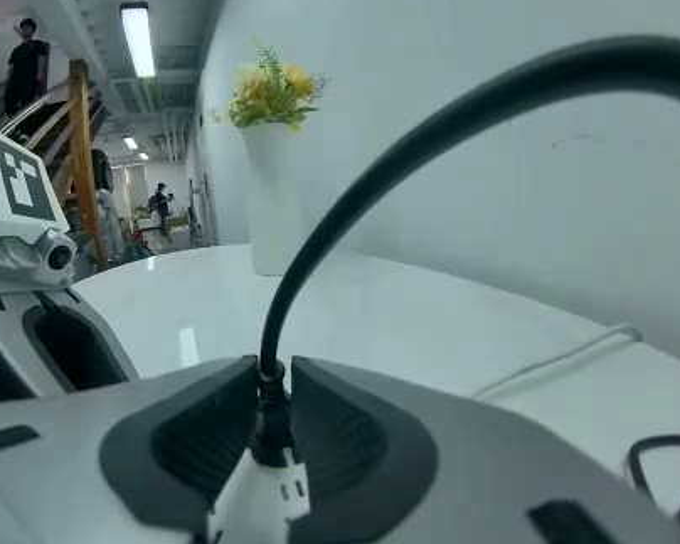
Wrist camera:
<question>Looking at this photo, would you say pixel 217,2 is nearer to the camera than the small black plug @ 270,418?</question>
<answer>no</answer>
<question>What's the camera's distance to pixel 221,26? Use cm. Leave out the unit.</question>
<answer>114.3</answer>
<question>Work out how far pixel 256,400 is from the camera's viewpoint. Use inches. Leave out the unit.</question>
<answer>4.2</answer>
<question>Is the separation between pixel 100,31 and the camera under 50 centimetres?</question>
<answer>no</answer>
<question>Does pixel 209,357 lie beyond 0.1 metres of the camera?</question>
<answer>yes</answer>
